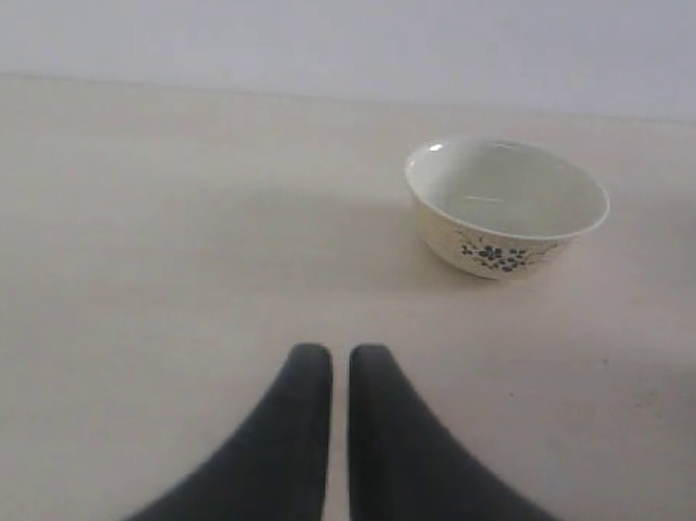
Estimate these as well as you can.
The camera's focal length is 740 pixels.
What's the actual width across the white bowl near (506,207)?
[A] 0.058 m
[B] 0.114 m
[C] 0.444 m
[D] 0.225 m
B

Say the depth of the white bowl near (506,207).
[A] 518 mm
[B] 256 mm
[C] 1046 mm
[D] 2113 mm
A

